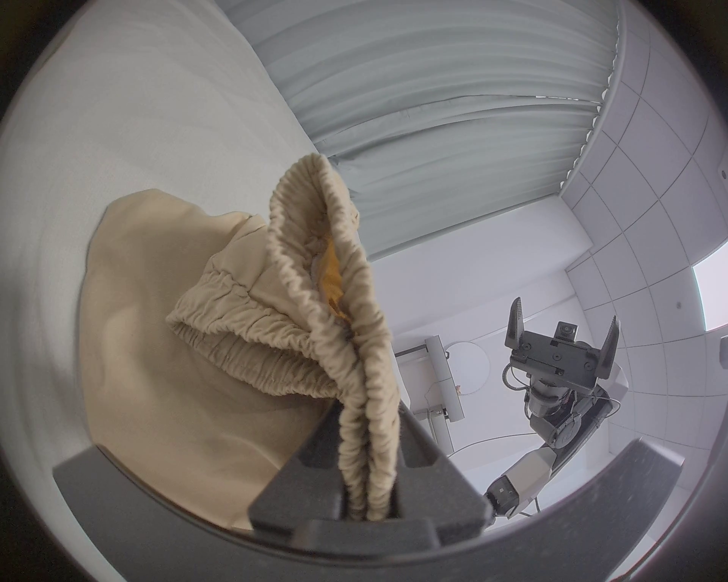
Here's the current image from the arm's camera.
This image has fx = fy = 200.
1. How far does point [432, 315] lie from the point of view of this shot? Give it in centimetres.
212.5 cm
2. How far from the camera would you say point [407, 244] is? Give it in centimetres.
206.5 cm
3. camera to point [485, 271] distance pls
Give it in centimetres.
193.2 cm
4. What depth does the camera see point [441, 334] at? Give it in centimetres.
234.6 cm
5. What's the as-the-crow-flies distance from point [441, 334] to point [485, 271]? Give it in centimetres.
92.3 cm
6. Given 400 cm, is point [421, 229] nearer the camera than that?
yes
